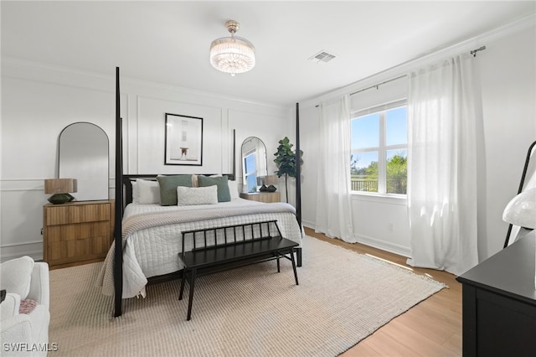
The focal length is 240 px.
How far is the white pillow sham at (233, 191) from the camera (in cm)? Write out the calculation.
Endpoints: (232, 180), (236, 199)
Actual size ≈ 32.6 cm
Size in pixels = sqrt((236 - 232)^2 + (199 - 180)^2) = 19 px
Depth = focal length * actual size / size in pixels = 240 * 32.6 / 19 = 411.8 cm
